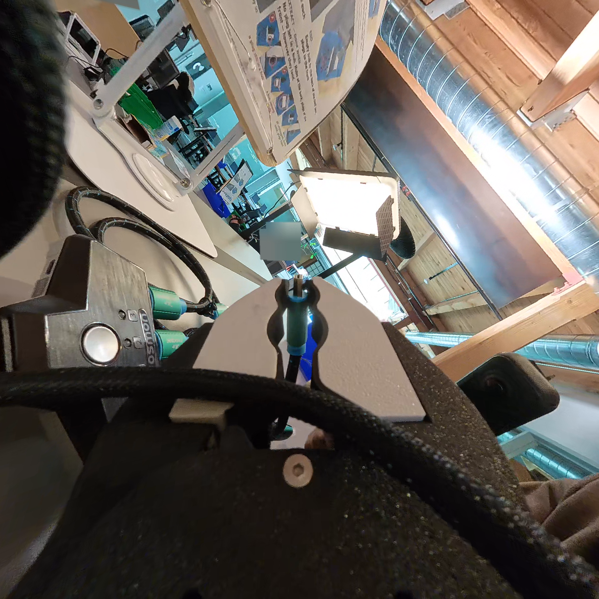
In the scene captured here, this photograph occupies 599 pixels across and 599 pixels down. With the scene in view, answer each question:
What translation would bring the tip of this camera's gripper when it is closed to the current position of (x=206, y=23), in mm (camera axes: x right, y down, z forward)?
(-84, -244, 87)

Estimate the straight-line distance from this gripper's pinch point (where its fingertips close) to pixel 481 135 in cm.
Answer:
213.7

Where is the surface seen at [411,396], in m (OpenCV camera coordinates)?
(0.030, 0.026, 0.068)

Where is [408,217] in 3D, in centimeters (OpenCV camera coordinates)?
(209.4, -156.2, 481.3)

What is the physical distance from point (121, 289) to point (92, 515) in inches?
3.79

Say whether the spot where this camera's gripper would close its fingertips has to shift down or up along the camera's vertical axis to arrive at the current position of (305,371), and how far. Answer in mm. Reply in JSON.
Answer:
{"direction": "down", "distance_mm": 157}

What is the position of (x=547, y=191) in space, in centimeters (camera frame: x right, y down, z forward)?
(143.8, -62.6, 145.6)

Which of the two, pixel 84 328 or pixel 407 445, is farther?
pixel 84 328

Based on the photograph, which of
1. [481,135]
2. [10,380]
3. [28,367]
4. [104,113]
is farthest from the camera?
[481,135]

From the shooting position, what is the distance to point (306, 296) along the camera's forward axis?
125 mm

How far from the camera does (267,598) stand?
36mm

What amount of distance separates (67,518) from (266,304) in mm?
75

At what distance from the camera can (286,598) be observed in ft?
0.118

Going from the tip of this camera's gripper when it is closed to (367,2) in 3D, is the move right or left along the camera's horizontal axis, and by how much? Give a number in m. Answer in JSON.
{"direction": "right", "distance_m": 0.098}

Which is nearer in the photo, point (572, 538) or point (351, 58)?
point (572, 538)

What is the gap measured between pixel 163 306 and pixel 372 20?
546 mm

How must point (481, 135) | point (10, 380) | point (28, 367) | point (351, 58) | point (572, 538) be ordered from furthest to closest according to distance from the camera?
point (481, 135), point (351, 58), point (572, 538), point (28, 367), point (10, 380)

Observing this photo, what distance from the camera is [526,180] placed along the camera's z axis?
4.964ft

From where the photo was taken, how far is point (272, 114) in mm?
375

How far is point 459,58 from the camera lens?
5.308ft

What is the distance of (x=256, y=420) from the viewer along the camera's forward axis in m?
0.070

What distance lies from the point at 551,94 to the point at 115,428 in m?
2.525

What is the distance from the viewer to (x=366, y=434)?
0.058 metres

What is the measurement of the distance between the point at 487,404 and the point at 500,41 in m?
3.066

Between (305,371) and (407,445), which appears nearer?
(407,445)

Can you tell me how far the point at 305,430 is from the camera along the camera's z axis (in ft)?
1.150
